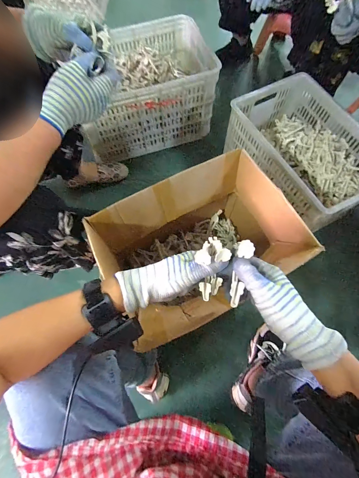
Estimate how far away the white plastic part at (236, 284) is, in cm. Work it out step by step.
Endpoints: (245, 239), (237, 307)
Real span ≈ 9.1 cm
Span in pixels = √((245 − 237)² + (307 − 239)²) = 68 px
Focal length ≈ 230 px
Depth = focal length × real span ÷ span in pixels = 230 × 9.1 ÷ 68 = 30.8 cm
